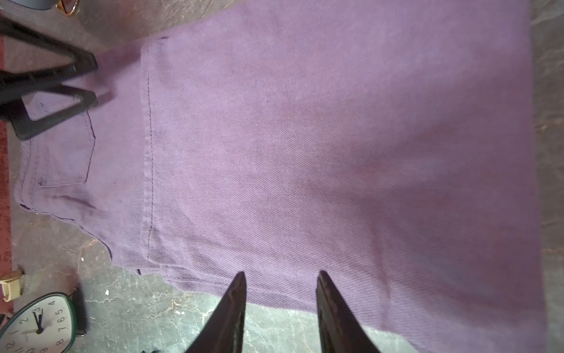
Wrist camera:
**Question:** How far is the surface at (x=358, y=277) from me, looking through this camera?
**Answer:** Approx. 138 mm.

**Question:** Report the depth value at the surface at (x=368, y=44).
**Answer:** Approx. 140 mm.

**Question:** What's the camera's distance to the surface at (x=315, y=341)?
**Answer:** Approx. 165 mm.

**Question:** What's the distance between the surface at (x=215, y=150) and the surface at (x=358, y=277)?
**Answer:** Approx. 152 mm.

**Question:** Distance from the surface at (x=381, y=92) to the surface at (x=315, y=341)?
**Answer:** Approx. 190 mm.

